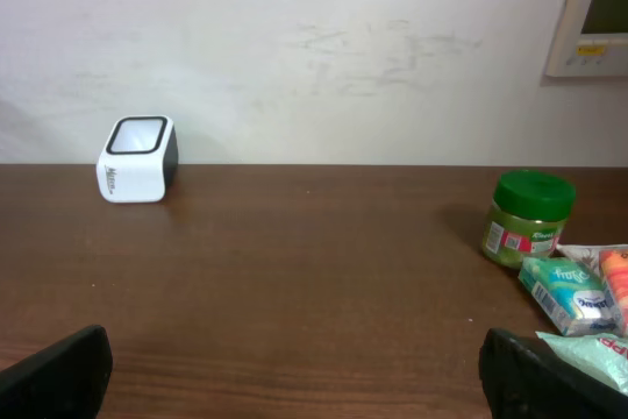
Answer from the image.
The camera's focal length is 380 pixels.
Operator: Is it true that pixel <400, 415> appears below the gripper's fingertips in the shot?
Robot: Yes.
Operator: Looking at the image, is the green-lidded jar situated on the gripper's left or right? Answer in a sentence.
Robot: The lateral correction needed for the green-lidded jar is to the right.
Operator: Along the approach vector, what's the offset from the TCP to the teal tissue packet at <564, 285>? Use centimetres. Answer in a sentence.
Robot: In the gripper's forward direction, the gap from the tips to the teal tissue packet at <564, 285> measures 18 cm.
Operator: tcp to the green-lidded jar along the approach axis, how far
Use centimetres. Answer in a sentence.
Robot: The remaining forward travel before the fingers are even with the green-lidded jar is 25 cm.
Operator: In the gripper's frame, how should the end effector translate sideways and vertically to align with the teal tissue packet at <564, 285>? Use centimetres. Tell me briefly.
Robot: Move the gripper 22 cm right and 11 cm down.
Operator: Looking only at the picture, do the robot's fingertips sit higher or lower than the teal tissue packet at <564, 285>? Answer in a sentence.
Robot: In the picture, the robot's fingertips appear lower than the teal tissue packet at <564, 285>.
